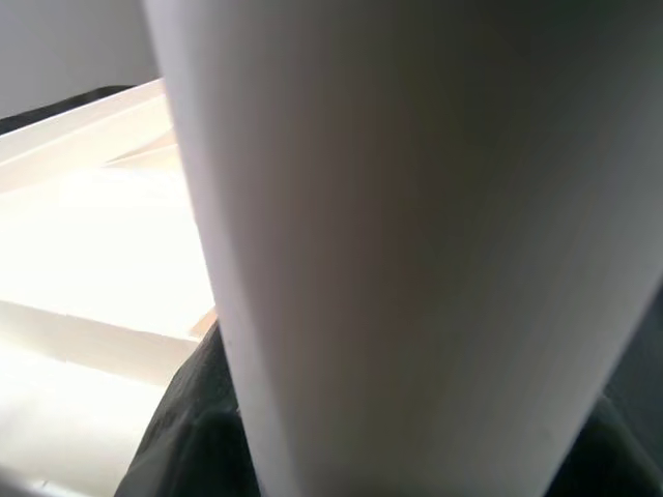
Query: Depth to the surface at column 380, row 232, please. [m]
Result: Roughly 0.047 meters.
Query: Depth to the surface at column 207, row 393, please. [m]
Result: Roughly 0.063 meters.
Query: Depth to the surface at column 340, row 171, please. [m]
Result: Roughly 0.045 meters.
